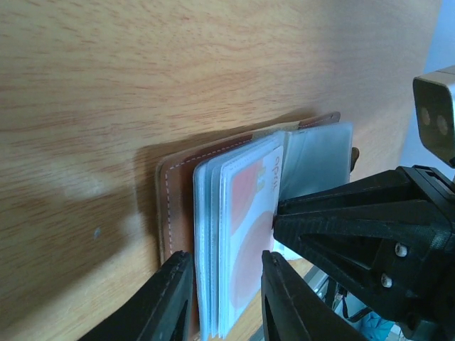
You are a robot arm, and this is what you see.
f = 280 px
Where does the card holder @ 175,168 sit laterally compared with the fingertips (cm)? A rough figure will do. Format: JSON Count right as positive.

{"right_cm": -2}

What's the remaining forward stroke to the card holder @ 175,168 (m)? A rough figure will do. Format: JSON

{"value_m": 0.02}

